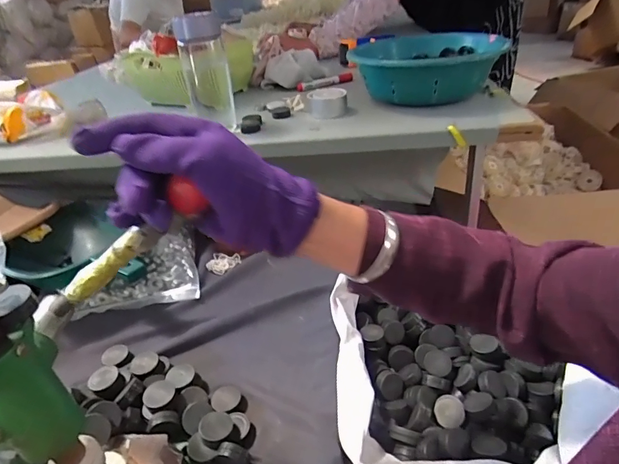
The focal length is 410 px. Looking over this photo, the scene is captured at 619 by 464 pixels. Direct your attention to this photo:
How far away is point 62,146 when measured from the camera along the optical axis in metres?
0.71

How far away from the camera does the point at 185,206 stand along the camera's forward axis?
0.904 ft

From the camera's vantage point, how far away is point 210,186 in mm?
264

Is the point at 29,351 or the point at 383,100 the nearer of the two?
the point at 29,351

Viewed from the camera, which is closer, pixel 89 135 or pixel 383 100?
pixel 89 135

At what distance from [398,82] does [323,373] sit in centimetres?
45.1

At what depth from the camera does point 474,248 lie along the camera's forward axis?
1.077ft

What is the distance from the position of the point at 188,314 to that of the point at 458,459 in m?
0.39

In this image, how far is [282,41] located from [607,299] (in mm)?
1078

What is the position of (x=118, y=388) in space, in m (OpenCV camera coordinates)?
(-0.218, 0.179, 0.465)

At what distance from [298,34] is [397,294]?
132.0cm

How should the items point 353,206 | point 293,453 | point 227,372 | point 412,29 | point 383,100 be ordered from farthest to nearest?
point 412,29 > point 383,100 > point 227,372 > point 293,453 > point 353,206

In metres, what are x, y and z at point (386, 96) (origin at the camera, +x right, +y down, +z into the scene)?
(0.129, -0.226, 0.684)

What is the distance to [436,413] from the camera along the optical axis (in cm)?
47.2

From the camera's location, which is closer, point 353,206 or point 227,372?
point 353,206

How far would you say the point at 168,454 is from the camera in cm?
38.8

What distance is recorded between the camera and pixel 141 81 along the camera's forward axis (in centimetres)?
85.3

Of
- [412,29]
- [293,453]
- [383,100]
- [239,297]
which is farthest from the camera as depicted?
[412,29]

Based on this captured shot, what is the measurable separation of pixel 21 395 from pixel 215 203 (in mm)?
179

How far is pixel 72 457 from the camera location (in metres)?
0.32

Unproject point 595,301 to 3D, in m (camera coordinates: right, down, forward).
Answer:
(0.185, 0.045, 0.265)

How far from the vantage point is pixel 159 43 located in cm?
67.9

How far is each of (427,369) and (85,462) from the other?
15.17 inches
